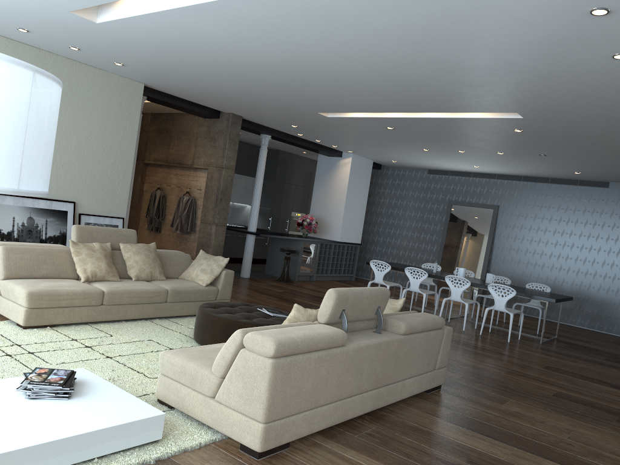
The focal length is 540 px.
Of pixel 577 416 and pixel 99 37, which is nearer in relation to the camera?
pixel 577 416

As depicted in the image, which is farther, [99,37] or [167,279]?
[167,279]

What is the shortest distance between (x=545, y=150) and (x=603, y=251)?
11.8 ft

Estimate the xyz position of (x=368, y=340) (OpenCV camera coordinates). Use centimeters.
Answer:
(43, 79, 391)

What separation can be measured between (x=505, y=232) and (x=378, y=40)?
27.7ft

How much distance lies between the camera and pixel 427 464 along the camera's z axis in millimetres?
3354

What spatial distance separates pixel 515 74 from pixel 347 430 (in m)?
3.50

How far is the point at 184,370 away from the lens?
3.46m

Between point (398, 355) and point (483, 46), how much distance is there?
8.49 feet

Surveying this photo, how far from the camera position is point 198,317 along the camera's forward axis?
208 inches

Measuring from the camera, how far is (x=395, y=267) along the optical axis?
9.81 m

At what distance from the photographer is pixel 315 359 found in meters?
3.34

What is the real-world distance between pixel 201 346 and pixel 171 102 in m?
5.86

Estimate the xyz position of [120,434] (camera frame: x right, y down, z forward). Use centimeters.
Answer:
(-101, 107, 285)

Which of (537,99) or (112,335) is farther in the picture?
(537,99)

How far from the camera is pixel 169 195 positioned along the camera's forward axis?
10.4 metres

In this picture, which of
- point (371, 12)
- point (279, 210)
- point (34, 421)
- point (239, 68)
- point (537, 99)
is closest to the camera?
point (34, 421)

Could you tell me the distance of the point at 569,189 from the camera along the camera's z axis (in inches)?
442

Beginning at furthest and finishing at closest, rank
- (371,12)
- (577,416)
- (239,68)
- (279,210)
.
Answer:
(279,210) → (239,68) → (577,416) → (371,12)

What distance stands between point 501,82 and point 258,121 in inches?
213

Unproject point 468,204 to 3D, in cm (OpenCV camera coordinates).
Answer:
(370, -65, 1249)

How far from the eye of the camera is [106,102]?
7532mm

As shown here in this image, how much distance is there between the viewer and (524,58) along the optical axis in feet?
14.8
